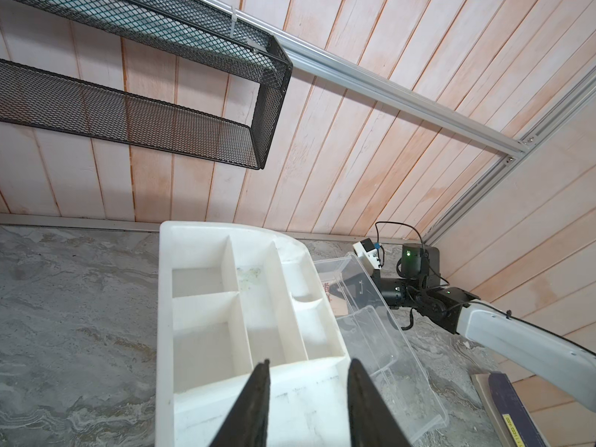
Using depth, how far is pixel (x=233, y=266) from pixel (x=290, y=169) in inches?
13.5 in

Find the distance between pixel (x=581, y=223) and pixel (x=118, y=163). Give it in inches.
38.7 in

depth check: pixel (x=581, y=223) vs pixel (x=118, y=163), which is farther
pixel (x=581, y=223)

